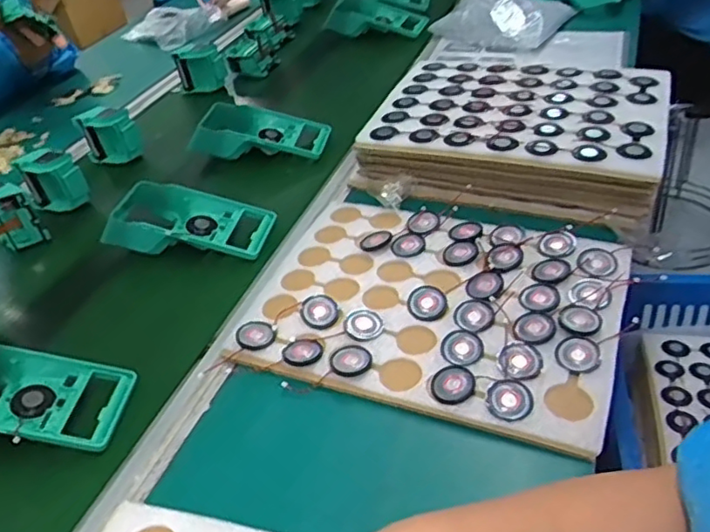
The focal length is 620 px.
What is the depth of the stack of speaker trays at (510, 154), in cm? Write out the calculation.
Edge pixels: (354, 138), (665, 158)
True span ~ 37.9 cm
Apparent span = sqrt((665 - 354)**2 + (158 - 138)**2) = 312 px
Distance from the camera = focal length * true span / apparent span = 620 * 37.9 / 312 = 75.3 cm
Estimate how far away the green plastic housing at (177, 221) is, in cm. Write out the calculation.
Edge pixels: (111, 210), (265, 241)
True span ~ 18.1 cm
Apparent span = sqrt((265 - 111)**2 + (241 - 210)**2) = 157 px
Distance from the camera = focal length * true span / apparent span = 620 * 18.1 / 157 = 71.5 cm
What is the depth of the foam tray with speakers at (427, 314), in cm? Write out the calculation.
Edge pixels: (262, 287), (614, 384)
True span ~ 33.8 cm
Apparent span = sqrt((614 - 262)**2 + (384 - 287)**2) = 365 px
Distance from the camera = focal length * true span / apparent span = 620 * 33.8 / 365 = 57.4 cm
